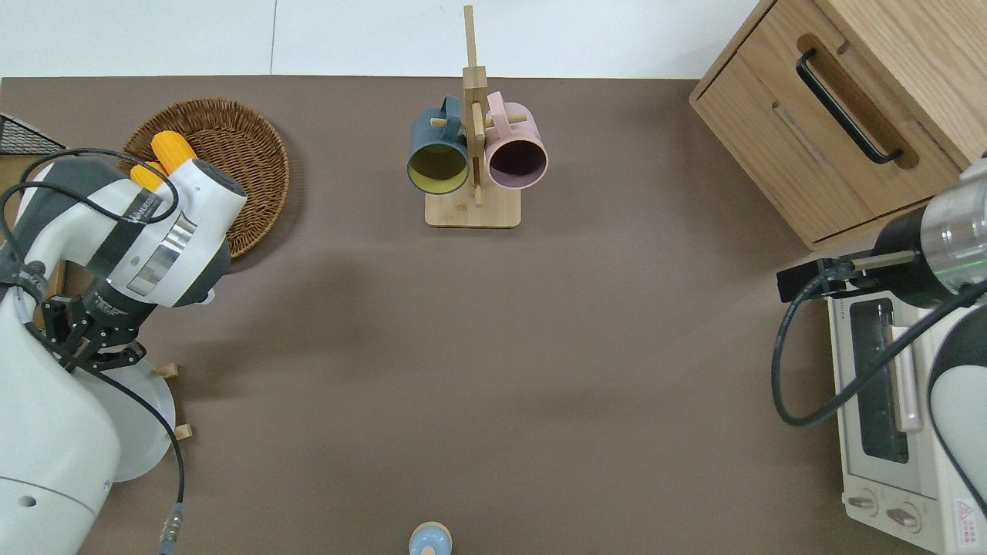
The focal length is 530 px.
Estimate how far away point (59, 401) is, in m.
0.406
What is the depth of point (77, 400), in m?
0.414
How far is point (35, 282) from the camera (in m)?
0.443
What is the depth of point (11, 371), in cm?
39.7
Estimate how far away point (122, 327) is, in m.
0.656
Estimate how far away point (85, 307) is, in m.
0.636
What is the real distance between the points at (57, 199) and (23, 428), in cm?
20.6
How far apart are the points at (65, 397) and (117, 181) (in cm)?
21.4
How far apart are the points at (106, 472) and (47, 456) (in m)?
0.045
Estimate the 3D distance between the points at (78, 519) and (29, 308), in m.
0.175
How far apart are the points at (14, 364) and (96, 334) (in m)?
0.304
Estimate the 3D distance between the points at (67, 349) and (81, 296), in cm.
8.5
